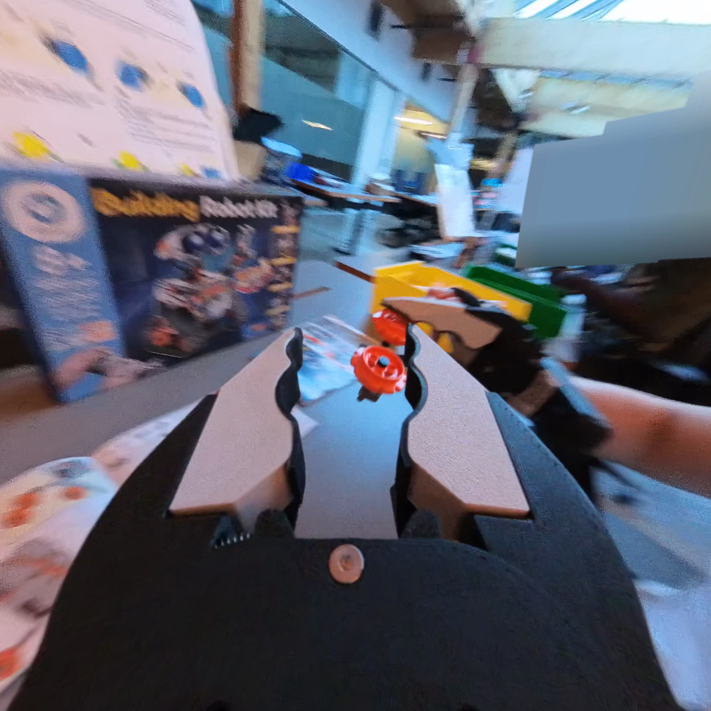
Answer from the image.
what is distance of the spot at (37, 432) to the camera
284 millimeters
For the spot at (425, 247) and the spot at (319, 543), whose distance to the camera is larger?
the spot at (425, 247)
Give the 3D distance separating the spot at (283, 406) and the spot at (319, 543).
52 millimeters
Let me know whether the spot at (417, 386) is farther from the camera than 50 millimeters.
yes
Which of the spot at (283, 406) or the spot at (465, 541) is the shorter distance from the camera?
the spot at (465, 541)
Looking at this photo, what's the depth of the spot at (33, 483)?
232 millimeters
Measure the straight-line distance from the spot at (417, 386) to the spot at (465, 541).
46 millimeters
